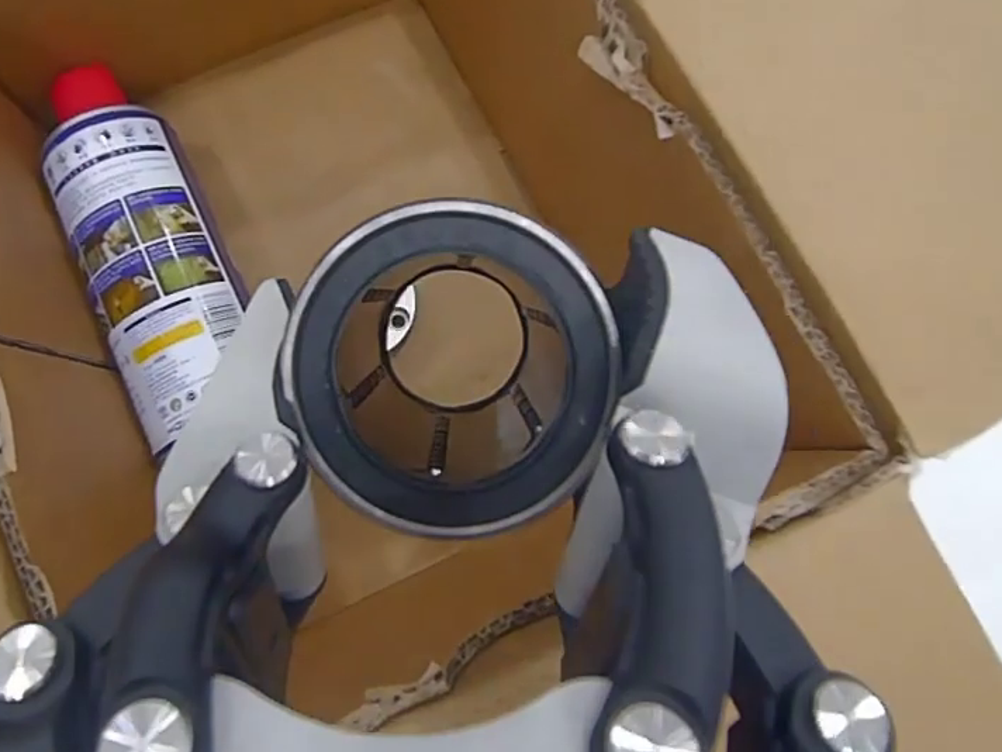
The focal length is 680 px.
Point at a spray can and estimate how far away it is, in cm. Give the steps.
Position in the image: (166, 297)
Opposite edges: (83, 276), (209, 224)
Span in the image = √((209 - 83)² + (276 - 224)²) = 136 px
True span ≈ 5.7 cm
Depth = focal length · true span / span in the image = 680 · 5.7 / 136 = 28.5 cm
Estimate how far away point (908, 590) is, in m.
0.170
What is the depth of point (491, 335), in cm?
33.8
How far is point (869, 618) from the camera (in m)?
0.169
